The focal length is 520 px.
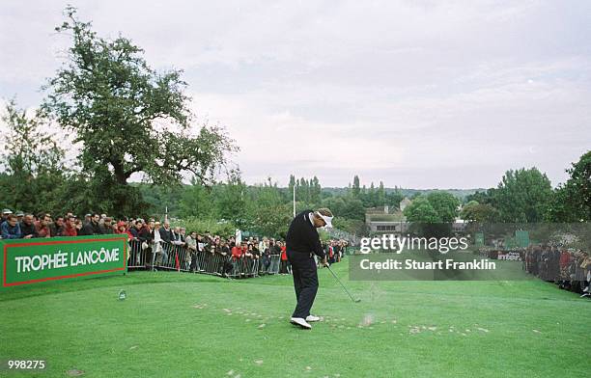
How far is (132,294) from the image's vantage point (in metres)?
13.7

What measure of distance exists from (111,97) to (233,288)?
87.5 ft

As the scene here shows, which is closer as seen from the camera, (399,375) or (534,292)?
(399,375)

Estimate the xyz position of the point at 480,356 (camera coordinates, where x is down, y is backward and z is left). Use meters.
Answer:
(2.49, -7.64, -2.74)

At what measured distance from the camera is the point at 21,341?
8.23 m

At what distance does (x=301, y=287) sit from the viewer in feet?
32.4

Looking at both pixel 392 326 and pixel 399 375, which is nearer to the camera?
pixel 399 375

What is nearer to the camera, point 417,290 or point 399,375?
point 399,375

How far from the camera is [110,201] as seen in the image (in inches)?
1553

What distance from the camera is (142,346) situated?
25.9 feet

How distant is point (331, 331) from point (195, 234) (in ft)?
56.7

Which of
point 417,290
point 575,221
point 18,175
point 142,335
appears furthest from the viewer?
point 18,175

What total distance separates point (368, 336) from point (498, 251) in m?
23.6

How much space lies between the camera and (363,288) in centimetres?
2364

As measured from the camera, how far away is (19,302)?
12.3 m

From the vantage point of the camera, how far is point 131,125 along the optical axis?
1523 inches

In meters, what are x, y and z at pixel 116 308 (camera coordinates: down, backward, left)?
(2.65, -11.44, 3.98)

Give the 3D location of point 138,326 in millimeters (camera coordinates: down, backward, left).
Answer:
(2515, -9414, 2868)

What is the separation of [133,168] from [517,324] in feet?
114

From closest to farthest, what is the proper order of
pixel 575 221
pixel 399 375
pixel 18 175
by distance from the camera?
pixel 399 375 → pixel 575 221 → pixel 18 175

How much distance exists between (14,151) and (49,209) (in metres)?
11.8

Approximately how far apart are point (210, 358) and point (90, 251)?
11824 millimetres

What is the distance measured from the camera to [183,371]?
21.9 ft
